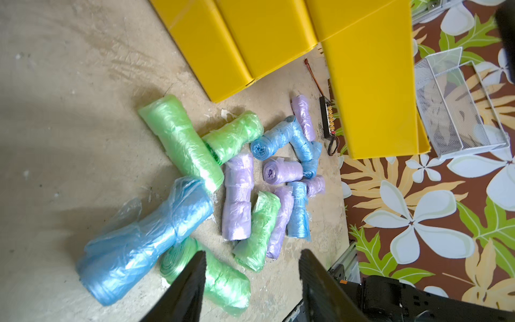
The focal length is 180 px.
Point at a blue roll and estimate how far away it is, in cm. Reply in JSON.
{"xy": [122, 255], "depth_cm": 12.7}
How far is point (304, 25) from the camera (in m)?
0.150
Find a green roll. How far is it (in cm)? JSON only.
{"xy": [165, 116], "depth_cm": 16.8}
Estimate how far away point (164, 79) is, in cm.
20.4
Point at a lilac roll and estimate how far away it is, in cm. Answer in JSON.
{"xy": [236, 212], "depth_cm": 22.2}
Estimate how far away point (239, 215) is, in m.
0.222
